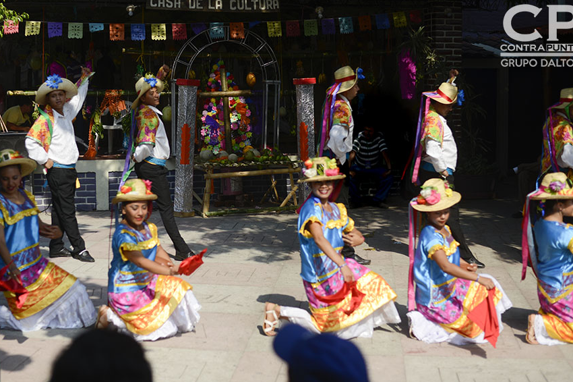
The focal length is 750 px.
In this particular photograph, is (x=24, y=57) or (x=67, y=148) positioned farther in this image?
(x=24, y=57)

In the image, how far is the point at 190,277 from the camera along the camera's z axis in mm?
7082

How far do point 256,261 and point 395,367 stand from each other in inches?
127

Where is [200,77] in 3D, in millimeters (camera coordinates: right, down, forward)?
(-1481, -1945, 12880)

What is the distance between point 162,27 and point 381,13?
3.54 meters

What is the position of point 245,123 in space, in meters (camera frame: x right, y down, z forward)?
(-0.63, -1.05, 11.62)

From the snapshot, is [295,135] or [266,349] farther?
[295,135]

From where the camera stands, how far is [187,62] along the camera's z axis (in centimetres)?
1296

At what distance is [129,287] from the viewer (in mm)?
5170

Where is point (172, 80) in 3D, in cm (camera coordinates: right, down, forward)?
(-167, -162, 1098)

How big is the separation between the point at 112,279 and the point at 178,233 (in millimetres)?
2532

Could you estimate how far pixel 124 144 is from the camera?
12.1m

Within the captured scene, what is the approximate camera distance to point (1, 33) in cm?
833

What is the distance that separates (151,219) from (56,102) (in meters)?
3.53

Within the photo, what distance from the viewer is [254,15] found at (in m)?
12.8

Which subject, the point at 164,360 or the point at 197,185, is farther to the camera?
the point at 197,185

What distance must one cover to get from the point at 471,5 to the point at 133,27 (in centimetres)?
588

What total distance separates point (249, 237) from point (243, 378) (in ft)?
15.0

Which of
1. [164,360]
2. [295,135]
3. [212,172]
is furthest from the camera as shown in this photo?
[295,135]

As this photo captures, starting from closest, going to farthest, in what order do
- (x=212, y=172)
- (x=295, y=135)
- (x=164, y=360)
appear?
1. (x=164, y=360)
2. (x=212, y=172)
3. (x=295, y=135)

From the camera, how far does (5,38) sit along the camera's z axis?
12910 mm

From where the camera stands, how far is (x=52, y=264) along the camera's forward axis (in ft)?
18.4

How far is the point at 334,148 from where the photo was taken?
24.1 ft
